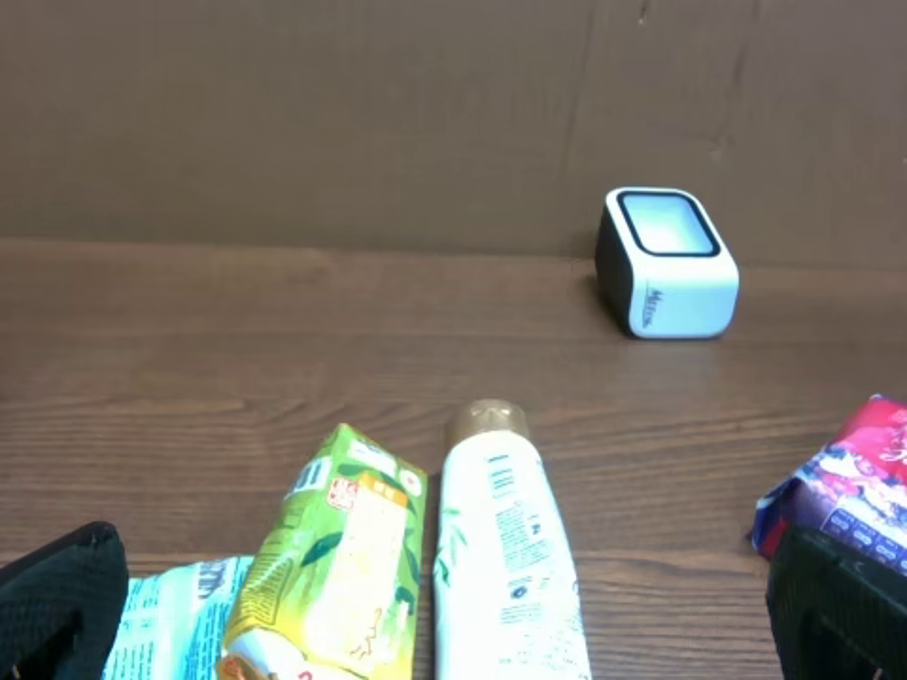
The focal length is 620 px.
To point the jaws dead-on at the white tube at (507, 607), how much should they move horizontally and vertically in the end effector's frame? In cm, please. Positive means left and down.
[-2.8, 12.4]
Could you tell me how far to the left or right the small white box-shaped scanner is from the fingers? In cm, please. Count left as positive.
-17.8
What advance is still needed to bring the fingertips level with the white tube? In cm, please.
9.6
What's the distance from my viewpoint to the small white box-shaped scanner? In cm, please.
48.0
